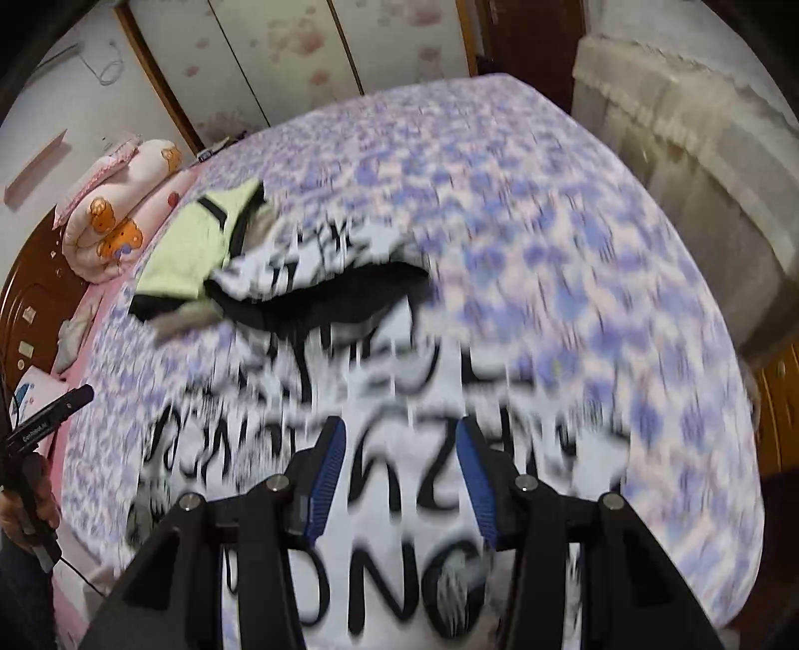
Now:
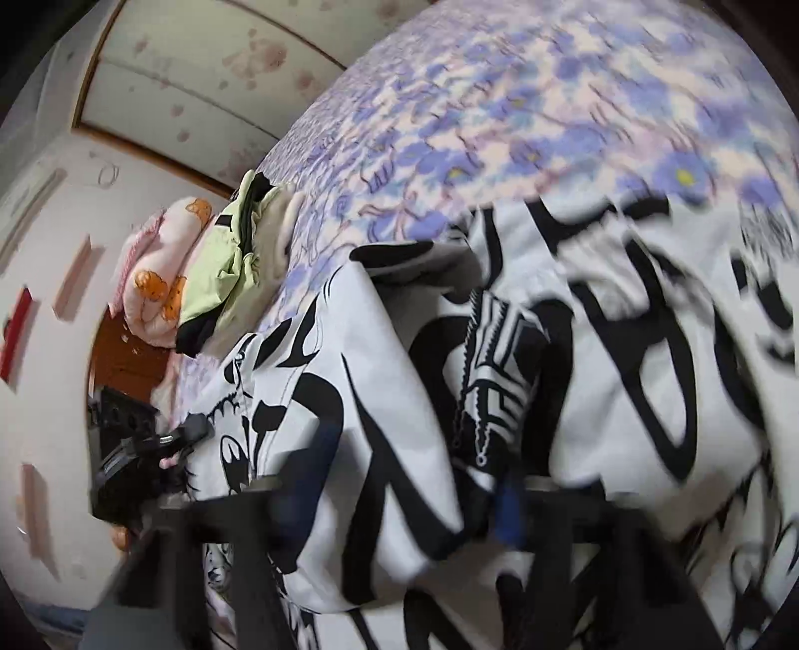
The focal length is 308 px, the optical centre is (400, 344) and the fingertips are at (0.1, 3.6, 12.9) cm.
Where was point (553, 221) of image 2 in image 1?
[470, 370]
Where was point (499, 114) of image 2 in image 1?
[470, 265]
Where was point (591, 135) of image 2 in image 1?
[518, 317]
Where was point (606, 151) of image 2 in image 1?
[522, 334]
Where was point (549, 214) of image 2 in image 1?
[470, 364]
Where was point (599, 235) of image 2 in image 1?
[490, 389]
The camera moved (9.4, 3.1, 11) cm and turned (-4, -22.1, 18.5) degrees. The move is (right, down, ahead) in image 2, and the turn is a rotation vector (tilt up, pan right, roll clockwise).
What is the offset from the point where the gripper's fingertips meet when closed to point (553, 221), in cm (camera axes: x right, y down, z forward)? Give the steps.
Same point in image 1: (470, 370)
Lens distortion: too large to triangulate
Estimated depth ~ 14.6 cm
Right of the camera ~ 8.5 cm
Down from the camera ~ -6.8 cm
Offset = (right, down, depth) - fingertips = (8.5, -6.8, 14.6) - (0.1, 3.6, 12.9) = (8.4, -10.4, 1.7) cm
Between the fingers? no
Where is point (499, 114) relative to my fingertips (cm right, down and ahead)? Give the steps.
Same point in image 1: (470, 265)
Lens distortion: too large to triangulate
Estimated depth ~ 20.1 cm
Right of the camera ~ 8.6 cm
Down from the camera ~ -19.9 cm
Offset = (right, down, depth) - fingertips = (8.6, -19.9, 20.1) - (0.1, 3.6, 12.9) = (8.5, -23.5, 7.2) cm
Between the fingers? no
